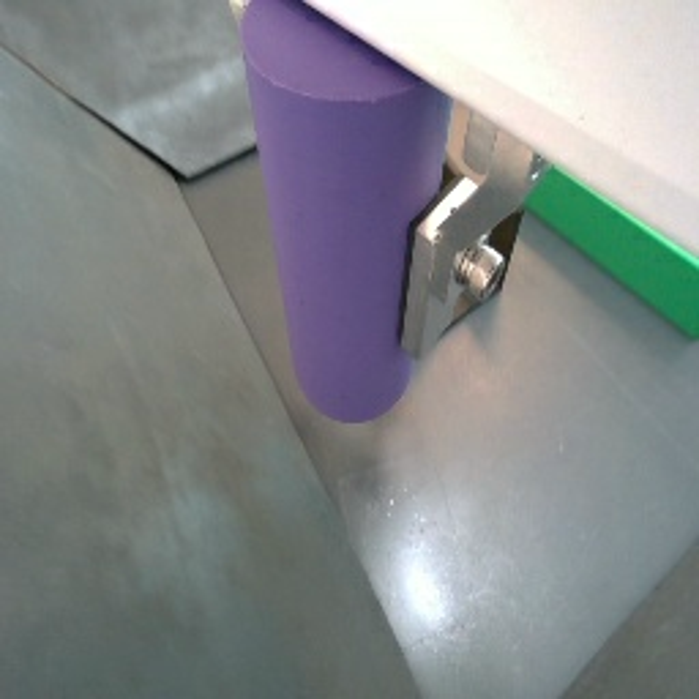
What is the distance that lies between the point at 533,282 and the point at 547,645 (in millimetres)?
245

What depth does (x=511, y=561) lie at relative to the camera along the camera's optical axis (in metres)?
0.29

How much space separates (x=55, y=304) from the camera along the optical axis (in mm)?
258

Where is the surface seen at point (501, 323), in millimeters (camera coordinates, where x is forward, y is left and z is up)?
(391, -147, 18)

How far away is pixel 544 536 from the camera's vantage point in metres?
0.30

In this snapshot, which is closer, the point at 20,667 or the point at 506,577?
the point at 20,667

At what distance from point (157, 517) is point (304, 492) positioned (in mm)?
106

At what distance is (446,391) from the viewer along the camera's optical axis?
0.36m

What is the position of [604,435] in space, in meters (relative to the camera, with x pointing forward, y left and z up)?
(0.336, -0.209, -0.051)

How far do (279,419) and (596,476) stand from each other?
9.58 inches

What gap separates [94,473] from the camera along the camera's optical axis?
0.678 ft

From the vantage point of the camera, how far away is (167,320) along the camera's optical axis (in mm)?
320

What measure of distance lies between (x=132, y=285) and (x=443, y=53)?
0.31 m

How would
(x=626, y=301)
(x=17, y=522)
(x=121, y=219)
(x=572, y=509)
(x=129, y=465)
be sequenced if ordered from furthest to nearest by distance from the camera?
(x=626, y=301) → (x=121, y=219) → (x=572, y=509) → (x=129, y=465) → (x=17, y=522)

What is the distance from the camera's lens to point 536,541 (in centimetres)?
30.0

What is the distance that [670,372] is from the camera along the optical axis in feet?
1.18

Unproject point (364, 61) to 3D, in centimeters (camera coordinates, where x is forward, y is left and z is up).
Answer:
(8.4, -0.5, 4.3)

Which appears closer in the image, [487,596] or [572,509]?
[487,596]

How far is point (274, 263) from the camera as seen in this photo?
437 millimetres

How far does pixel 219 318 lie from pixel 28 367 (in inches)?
6.39

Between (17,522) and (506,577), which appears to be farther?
(506,577)

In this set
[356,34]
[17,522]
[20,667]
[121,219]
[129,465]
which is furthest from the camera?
[121,219]

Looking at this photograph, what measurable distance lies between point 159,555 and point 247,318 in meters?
0.22
